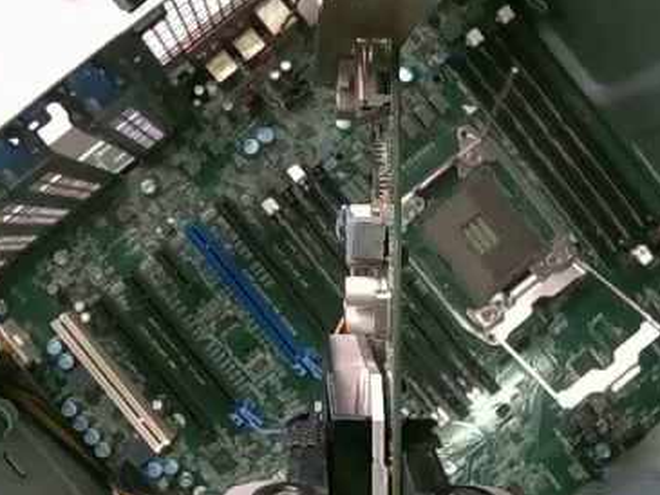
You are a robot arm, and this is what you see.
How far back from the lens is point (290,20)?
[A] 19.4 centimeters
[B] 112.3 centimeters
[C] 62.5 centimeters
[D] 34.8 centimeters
D
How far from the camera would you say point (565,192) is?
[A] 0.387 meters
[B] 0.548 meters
A
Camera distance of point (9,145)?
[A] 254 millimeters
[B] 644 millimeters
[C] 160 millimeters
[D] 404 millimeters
A
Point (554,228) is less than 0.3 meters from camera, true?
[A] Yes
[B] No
B
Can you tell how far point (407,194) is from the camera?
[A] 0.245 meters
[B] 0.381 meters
B
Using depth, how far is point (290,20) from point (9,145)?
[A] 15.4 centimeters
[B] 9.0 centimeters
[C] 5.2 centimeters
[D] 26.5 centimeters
A
